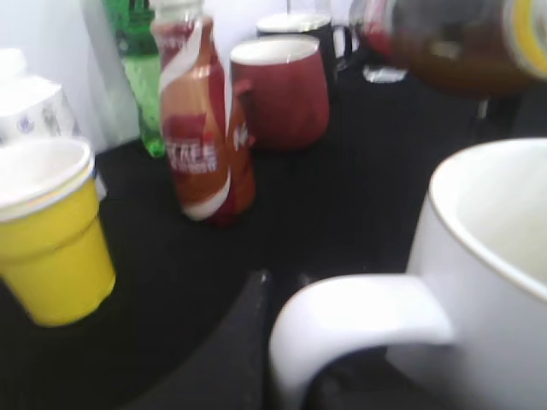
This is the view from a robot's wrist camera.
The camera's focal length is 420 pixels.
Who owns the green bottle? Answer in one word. Unknown
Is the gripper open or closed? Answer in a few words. Can't tell from this view.
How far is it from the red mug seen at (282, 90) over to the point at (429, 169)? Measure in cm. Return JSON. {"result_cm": 13.0}
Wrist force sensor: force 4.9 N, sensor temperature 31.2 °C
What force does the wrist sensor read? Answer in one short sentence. The wrist sensor reads a force of 4.9 N.
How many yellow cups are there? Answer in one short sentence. There is one yellow cup.
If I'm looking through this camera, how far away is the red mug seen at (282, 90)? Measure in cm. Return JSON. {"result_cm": 34.0}
